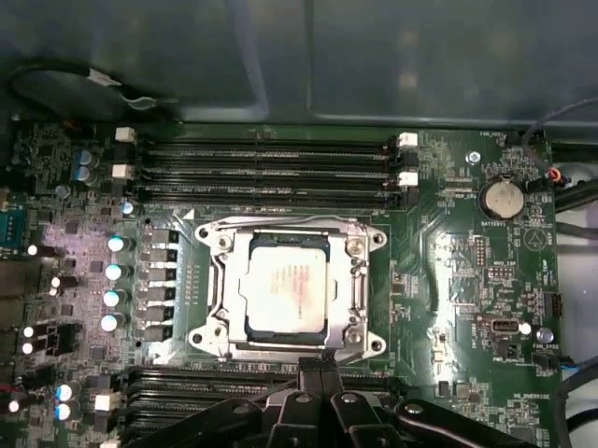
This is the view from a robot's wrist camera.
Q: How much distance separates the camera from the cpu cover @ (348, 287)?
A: Close to 19.0 centimeters.
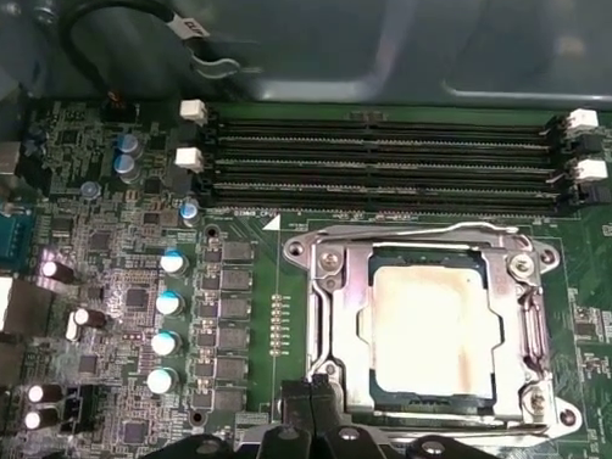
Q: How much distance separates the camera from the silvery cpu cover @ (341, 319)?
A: Close to 17.1 centimeters.
